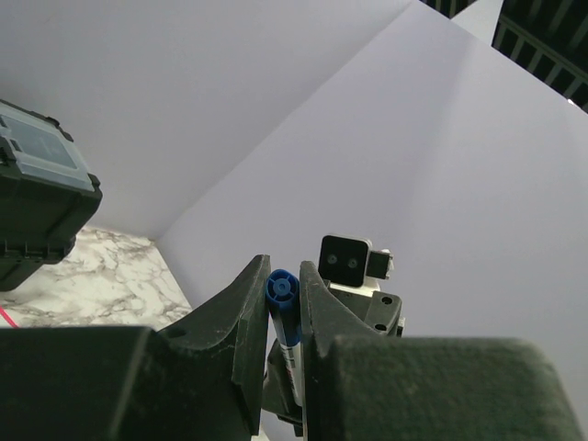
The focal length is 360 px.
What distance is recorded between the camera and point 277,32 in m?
0.73

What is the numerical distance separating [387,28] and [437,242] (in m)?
0.56

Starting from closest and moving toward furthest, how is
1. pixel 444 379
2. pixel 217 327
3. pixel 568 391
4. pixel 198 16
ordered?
pixel 444 379 → pixel 217 327 → pixel 198 16 → pixel 568 391

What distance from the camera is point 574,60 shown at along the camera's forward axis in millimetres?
2145

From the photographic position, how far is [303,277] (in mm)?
121

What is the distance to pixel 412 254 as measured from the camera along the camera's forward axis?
78.8 centimetres

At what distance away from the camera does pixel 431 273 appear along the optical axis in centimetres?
76.8

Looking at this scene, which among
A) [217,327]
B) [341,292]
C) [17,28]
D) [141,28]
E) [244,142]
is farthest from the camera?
[244,142]

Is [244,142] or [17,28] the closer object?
[17,28]

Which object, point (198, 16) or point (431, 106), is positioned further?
point (431, 106)

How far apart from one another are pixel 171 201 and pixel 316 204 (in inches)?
14.80

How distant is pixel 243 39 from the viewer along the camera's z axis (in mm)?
691

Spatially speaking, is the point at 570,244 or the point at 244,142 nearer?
the point at 570,244

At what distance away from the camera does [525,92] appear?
2.516 feet

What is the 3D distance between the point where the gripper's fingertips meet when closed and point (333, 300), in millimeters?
53

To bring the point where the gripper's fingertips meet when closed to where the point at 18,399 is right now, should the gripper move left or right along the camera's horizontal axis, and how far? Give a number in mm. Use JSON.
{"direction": "left", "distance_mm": 17}

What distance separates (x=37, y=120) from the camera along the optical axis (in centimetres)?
51.2

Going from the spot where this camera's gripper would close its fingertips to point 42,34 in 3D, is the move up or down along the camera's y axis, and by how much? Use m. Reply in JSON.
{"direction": "up", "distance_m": 0.278}

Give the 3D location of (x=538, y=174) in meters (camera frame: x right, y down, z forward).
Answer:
(0.498, -0.104, 0.731)

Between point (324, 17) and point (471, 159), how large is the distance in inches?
17.45

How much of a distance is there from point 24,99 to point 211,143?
0.39 m

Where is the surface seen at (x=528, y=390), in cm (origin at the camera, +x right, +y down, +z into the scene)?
(2.0, 1.4, 3.0)

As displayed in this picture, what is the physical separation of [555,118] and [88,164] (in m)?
0.95

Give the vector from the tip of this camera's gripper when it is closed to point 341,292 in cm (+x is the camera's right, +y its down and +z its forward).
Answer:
(4.2, 3.5, 13.7)

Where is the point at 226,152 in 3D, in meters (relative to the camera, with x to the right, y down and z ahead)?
(-0.178, -0.185, 0.914)

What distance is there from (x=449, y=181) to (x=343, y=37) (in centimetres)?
42.4

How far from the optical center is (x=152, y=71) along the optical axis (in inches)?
24.50
